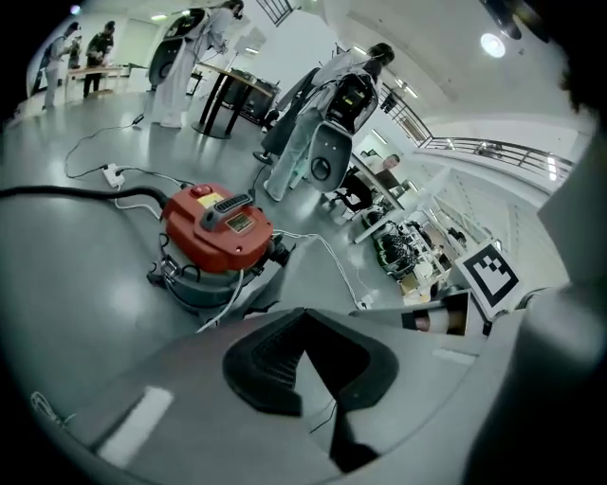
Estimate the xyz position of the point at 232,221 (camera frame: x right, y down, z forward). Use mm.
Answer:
(-157, -44, 303)

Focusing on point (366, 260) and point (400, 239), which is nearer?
point (366, 260)

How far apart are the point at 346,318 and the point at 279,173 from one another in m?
1.270

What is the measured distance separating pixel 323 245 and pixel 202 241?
1.140 m

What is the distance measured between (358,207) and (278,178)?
1500 millimetres

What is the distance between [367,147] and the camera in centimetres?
421.3

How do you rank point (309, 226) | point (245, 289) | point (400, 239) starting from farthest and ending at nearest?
point (400, 239)
point (309, 226)
point (245, 289)

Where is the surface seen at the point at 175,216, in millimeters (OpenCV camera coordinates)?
(-277, -53, 251)

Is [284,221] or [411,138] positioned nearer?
[284,221]

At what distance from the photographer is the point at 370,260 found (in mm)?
1871

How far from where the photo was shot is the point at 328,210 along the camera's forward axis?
6.502 feet

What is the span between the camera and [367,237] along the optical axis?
2.410 meters

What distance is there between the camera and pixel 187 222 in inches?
10.00

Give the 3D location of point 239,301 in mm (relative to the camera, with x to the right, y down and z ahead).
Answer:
(-289, 280, 595)

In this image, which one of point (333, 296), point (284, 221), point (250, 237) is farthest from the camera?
point (284, 221)

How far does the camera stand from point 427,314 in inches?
3.89

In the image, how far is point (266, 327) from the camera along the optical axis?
0.075 metres

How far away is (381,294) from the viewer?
4.863 feet

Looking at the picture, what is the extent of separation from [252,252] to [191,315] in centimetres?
43.6

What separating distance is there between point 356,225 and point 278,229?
171.1cm

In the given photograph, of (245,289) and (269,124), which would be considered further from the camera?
(269,124)

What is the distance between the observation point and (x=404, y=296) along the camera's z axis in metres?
1.884

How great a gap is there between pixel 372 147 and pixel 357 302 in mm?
5267
